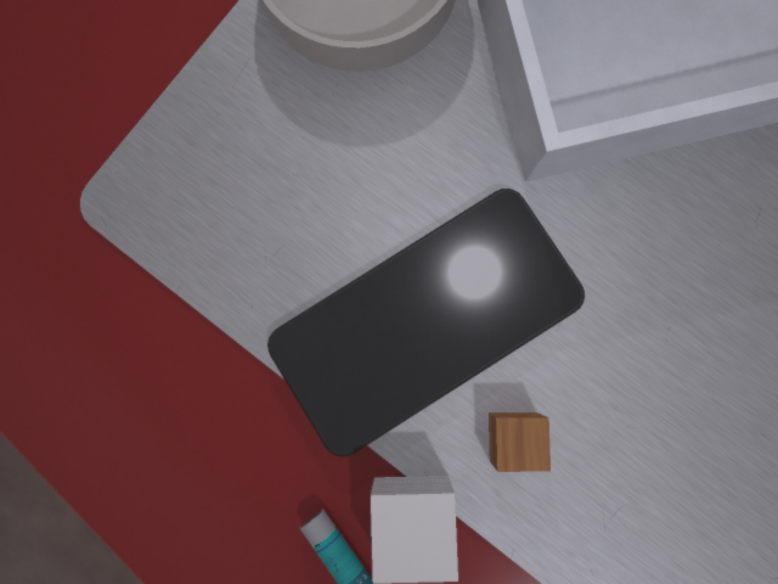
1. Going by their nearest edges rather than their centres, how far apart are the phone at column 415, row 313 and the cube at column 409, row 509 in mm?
16
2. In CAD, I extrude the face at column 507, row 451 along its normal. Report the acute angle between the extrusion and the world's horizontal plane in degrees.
90
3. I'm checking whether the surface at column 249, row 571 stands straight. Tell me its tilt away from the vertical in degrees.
90
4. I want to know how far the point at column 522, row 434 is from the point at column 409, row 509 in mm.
62
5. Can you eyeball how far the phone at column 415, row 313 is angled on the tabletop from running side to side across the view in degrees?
32
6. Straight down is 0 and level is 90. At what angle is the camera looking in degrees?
6
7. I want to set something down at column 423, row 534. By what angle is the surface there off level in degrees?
0
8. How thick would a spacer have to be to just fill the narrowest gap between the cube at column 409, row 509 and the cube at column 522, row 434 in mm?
22
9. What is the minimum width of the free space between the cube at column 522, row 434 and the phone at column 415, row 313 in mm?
19
